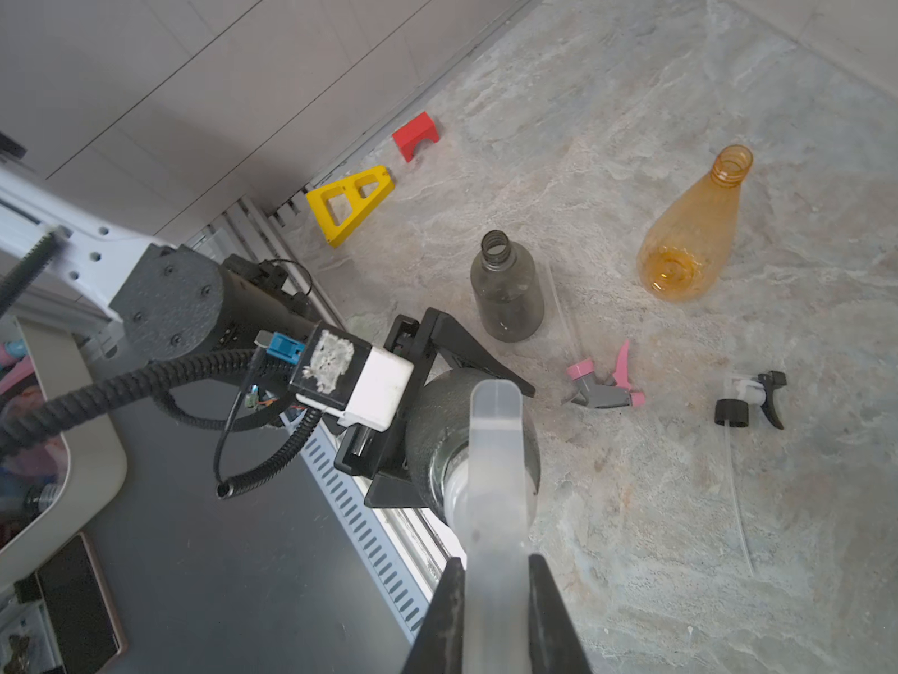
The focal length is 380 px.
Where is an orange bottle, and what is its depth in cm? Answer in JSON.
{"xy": [684, 251], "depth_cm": 40.8}
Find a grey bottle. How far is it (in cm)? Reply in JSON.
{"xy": [504, 279], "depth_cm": 37.7}
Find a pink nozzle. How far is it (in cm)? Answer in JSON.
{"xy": [583, 368], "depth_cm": 43.6}
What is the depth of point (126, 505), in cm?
50.9
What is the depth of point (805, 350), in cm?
42.8
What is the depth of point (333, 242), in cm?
55.7
